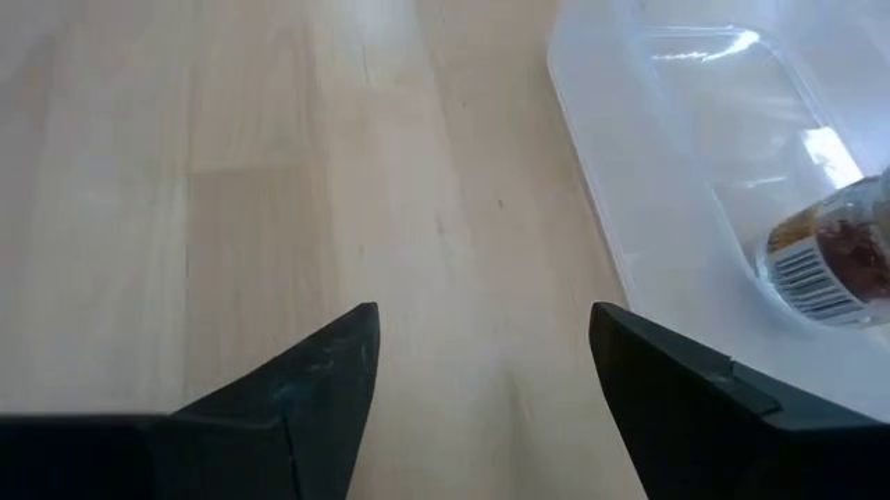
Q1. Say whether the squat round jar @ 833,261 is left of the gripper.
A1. Nope

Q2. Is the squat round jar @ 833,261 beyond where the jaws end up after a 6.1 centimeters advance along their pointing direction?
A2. Nope

